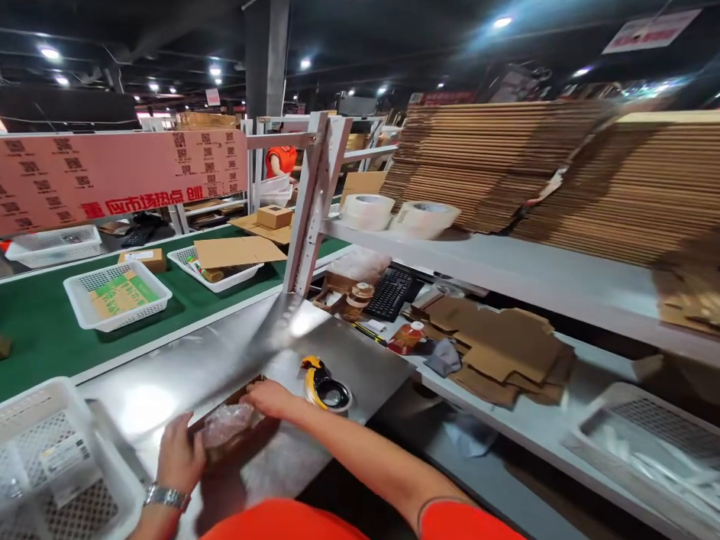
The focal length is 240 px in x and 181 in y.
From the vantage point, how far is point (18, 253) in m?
0.645

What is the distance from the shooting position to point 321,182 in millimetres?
702

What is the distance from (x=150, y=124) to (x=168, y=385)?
4.871 ft

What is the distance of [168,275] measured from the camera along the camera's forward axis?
99.3 centimetres

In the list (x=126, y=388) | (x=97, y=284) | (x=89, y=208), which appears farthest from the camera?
(x=97, y=284)

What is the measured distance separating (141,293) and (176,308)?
173 millimetres

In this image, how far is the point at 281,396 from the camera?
1.705 feet

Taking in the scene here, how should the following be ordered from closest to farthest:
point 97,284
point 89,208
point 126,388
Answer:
1. point 89,208
2. point 126,388
3. point 97,284

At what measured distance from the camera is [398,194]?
853mm

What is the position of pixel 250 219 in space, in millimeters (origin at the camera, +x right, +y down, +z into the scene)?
(-716, -471, 1550)

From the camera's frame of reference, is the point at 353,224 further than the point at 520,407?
No

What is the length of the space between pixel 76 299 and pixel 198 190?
86.0cm

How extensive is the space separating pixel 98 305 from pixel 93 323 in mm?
185

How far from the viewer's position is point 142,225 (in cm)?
132.2

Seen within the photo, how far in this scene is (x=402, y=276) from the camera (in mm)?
1505

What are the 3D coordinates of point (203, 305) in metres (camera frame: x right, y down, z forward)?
(-0.644, 0.216, 0.900)

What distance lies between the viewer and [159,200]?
0.339 meters

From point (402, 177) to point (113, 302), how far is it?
4.006ft

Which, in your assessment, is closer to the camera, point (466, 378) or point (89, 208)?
point (89, 208)

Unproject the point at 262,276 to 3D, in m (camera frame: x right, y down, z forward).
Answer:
(-0.447, 0.043, 1.119)

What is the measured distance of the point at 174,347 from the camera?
66.4 centimetres

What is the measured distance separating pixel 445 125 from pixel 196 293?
1085mm
